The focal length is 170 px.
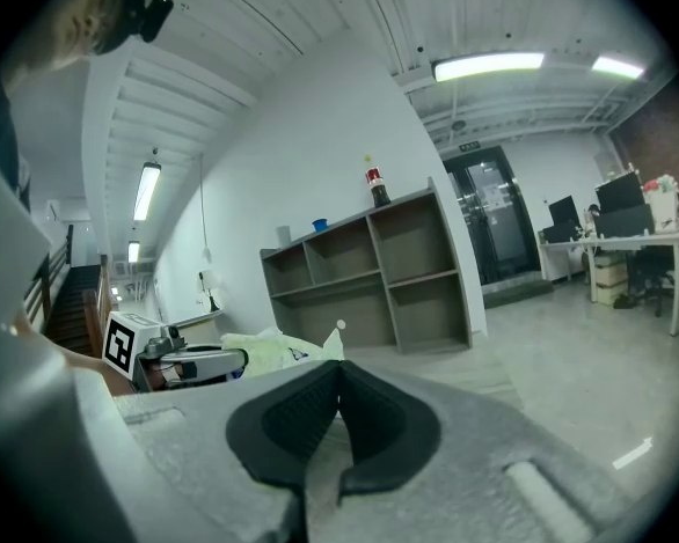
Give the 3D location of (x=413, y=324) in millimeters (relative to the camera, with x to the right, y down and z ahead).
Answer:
(318, 231, 703)

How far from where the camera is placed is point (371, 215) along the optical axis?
0.637m

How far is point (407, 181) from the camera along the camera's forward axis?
0.662 metres

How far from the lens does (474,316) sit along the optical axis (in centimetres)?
58.7

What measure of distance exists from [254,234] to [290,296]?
1.679 ft

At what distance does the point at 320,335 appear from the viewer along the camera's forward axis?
3.056 feet

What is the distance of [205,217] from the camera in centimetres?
146.1

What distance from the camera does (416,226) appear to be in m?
0.663

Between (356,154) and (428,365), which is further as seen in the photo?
(356,154)

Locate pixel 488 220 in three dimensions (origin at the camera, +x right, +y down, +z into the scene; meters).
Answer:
(2.683, -0.923, 2.511)

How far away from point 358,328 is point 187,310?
252.5cm

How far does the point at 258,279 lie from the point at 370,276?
2.526 feet

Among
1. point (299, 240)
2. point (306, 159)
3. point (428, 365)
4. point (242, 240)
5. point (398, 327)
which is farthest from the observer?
point (242, 240)

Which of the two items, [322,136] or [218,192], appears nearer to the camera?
[322,136]

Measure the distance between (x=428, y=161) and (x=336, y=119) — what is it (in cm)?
55.5

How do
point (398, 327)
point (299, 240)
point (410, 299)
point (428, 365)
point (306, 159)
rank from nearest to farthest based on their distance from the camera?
point (428, 365) → point (398, 327) → point (410, 299) → point (299, 240) → point (306, 159)

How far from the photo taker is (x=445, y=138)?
7.007 ft

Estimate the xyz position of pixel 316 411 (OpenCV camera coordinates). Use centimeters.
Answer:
(-1.2, 7.6, 7.9)

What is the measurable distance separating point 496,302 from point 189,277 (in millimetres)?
4587

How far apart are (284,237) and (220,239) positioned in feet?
2.902

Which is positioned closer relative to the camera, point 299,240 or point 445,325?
point 445,325

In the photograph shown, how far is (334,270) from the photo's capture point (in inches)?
33.69

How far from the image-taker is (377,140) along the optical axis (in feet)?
2.286
